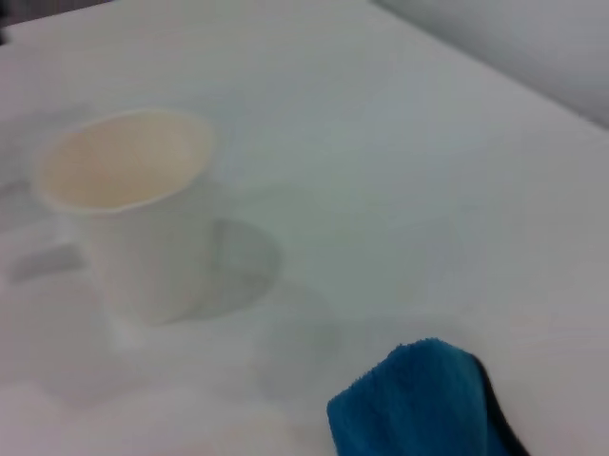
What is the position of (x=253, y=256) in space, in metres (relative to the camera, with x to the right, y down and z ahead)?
(-0.032, 0.015, 0.321)

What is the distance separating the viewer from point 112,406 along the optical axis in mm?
260

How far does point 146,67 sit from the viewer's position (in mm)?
480

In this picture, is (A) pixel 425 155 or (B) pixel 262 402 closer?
(B) pixel 262 402

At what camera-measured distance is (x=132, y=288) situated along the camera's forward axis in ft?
0.894

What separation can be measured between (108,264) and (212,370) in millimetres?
68

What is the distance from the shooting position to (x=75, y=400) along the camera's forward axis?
26.2 cm

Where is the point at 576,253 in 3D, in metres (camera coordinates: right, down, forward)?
(0.144, 0.013, 0.315)

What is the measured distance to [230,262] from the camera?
1.044 feet

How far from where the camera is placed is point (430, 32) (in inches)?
20.23

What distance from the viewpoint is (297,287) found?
11.97 inches

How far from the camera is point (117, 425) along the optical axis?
0.253 m

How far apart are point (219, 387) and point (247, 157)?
169 millimetres

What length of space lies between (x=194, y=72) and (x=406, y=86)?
171 millimetres

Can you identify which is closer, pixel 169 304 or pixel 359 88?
pixel 169 304

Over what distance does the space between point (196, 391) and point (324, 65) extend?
29.4 cm

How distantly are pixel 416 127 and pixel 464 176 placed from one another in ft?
0.190

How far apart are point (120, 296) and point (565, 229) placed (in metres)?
0.243

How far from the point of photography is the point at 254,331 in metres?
0.286

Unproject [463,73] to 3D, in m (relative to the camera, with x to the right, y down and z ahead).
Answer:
(0.118, -0.120, 0.446)

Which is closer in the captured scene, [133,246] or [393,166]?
[133,246]
